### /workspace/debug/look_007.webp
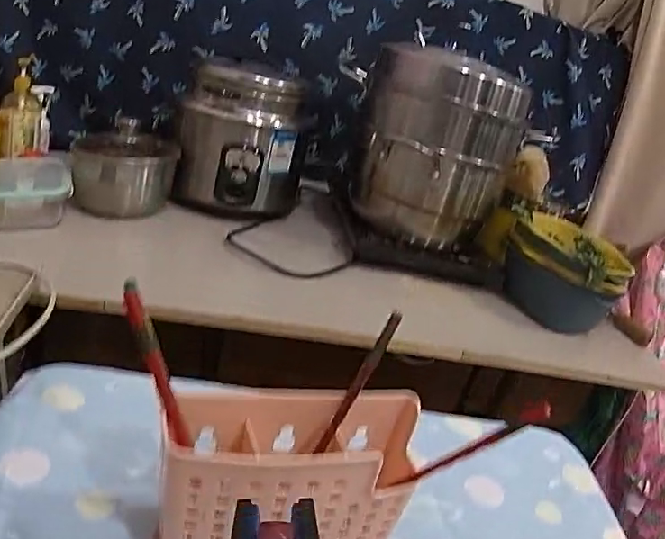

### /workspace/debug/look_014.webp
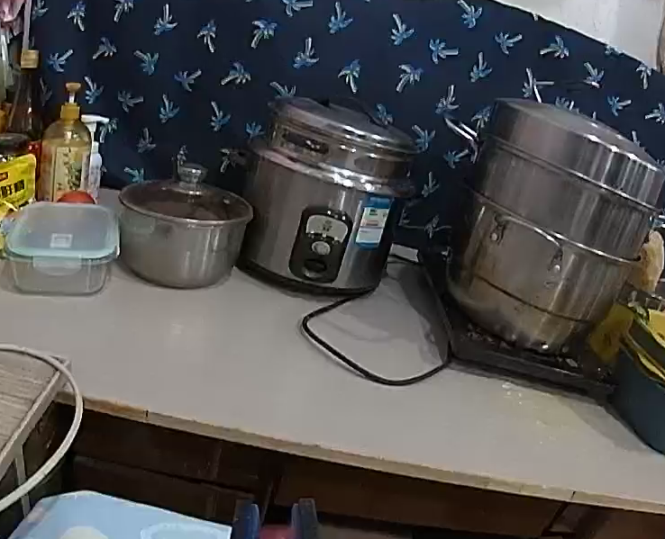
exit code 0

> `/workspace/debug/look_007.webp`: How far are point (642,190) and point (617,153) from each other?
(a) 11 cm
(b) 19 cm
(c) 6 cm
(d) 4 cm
a
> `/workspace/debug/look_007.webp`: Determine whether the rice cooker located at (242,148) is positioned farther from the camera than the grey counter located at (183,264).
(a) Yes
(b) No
a
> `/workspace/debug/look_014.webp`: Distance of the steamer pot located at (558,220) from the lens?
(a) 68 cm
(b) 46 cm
a
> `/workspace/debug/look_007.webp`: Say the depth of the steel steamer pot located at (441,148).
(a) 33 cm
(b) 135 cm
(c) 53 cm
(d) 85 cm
d
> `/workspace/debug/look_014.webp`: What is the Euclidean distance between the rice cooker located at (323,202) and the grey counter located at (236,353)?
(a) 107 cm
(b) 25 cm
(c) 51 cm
b
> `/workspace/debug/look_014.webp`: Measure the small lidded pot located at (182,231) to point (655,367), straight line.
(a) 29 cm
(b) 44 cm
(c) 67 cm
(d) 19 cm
c
